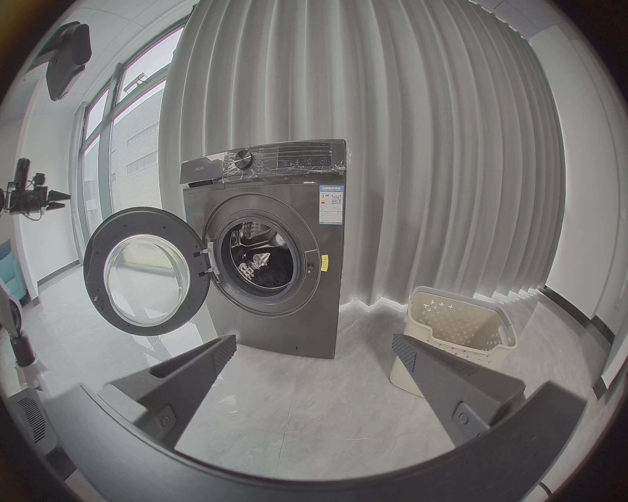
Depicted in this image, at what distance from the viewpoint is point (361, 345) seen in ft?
2.465

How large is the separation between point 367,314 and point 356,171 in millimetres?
822

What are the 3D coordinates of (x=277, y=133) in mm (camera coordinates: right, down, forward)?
(-197, -640, 802)

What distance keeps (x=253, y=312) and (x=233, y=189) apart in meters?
0.470

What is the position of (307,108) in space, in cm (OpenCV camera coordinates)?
(-3.1, -73.6, 72.4)

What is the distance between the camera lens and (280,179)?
45.3cm

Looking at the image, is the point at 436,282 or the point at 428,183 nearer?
the point at 428,183

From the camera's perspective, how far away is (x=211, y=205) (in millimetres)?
515

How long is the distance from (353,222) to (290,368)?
784mm

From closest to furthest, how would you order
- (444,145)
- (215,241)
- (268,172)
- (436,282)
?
(268,172) → (215,241) → (444,145) → (436,282)

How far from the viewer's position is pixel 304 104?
2.373ft

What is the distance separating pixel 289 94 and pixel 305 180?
73.5 centimetres

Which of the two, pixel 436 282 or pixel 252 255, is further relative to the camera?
pixel 436 282

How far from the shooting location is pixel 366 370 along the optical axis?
2.008ft

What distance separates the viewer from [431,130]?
65.4 cm

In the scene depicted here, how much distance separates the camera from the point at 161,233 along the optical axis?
1.386 feet

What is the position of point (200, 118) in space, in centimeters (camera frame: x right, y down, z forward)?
(-69.5, -80.8, 74.7)

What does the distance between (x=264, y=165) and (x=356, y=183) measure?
0.555 metres

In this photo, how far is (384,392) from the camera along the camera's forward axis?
0.508 m

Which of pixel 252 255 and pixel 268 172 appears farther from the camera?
pixel 252 255

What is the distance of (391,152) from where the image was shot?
73.9cm

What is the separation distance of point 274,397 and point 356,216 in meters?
0.923

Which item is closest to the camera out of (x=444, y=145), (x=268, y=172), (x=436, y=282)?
(x=268, y=172)
